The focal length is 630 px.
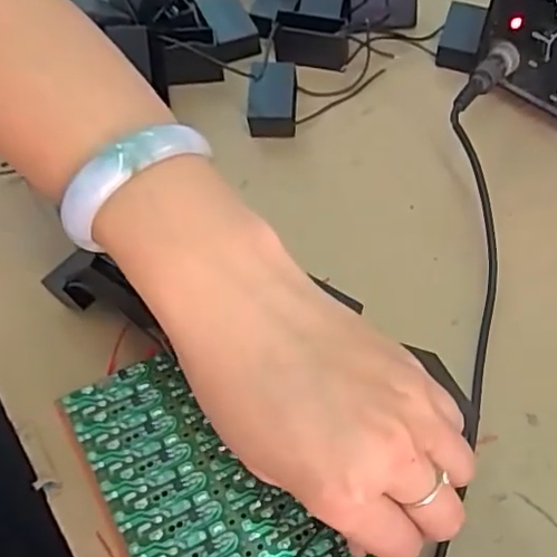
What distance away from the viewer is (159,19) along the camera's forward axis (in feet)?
1.510

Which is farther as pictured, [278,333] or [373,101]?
[373,101]

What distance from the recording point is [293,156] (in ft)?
1.395

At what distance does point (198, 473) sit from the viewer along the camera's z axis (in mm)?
292

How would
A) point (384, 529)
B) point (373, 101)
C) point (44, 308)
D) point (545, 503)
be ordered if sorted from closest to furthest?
point (384, 529) < point (545, 503) < point (44, 308) < point (373, 101)

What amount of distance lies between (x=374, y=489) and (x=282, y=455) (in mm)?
32

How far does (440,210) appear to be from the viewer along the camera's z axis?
0.390 metres

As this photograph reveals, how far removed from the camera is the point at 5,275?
1.280 ft

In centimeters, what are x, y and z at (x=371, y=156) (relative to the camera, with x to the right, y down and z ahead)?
(6.2, -7.6, 41.4)

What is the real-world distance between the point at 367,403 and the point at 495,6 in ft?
0.979

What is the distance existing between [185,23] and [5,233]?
0.176 meters

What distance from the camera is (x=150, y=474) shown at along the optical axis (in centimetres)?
29.4

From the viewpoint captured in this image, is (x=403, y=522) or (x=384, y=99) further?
(x=384, y=99)

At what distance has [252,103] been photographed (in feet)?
1.367

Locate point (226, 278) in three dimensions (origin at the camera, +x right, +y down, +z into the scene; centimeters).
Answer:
(-1.6, 0.1, 22.8)

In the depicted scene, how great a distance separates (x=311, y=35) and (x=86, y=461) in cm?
30.2

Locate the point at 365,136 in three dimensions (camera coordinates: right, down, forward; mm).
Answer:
(59, -91, 424)

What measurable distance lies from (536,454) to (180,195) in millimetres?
213

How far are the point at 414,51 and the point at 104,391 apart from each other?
0.312 m

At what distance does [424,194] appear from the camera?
39.7cm

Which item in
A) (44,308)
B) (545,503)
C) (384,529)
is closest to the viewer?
(384,529)

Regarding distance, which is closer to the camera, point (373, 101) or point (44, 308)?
point (44, 308)

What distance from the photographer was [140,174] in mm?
239
